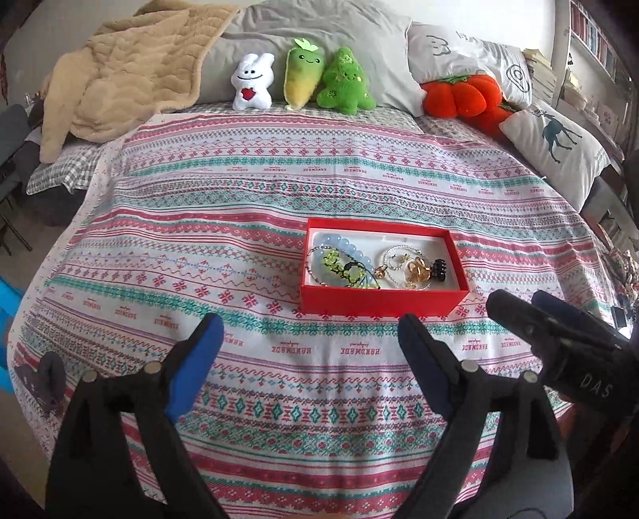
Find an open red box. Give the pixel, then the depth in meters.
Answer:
(380,305), 0.239 meters

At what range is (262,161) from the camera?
426mm

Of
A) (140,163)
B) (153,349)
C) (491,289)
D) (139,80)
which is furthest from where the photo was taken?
(139,80)

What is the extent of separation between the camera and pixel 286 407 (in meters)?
0.189

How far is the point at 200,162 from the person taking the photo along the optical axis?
42.7 centimetres

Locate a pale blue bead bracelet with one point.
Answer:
(343, 243)

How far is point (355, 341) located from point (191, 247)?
0.750 ft

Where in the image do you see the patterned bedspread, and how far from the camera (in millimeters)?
(239, 239), 306 millimeters

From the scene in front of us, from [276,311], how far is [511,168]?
54.8 cm

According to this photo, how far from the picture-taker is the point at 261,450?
155 millimetres

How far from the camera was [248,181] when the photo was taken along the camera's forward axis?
0.372 m

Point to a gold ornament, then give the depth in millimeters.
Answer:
(419, 272), 248 millimeters

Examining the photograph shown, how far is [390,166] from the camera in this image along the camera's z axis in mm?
421

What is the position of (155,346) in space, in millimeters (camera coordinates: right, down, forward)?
(-165, 103, 213)

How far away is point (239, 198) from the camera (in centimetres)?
34.3

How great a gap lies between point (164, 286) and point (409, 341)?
0.256m

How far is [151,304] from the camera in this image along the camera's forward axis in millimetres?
233

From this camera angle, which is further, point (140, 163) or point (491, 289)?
point (140, 163)

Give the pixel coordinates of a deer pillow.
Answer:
(559, 144)

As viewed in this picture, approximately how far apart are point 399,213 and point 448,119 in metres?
0.629

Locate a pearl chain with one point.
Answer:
(393, 251)

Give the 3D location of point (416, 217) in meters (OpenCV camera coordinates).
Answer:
(0.162, -0.051, 0.345)

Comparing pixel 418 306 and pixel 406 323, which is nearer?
pixel 406 323
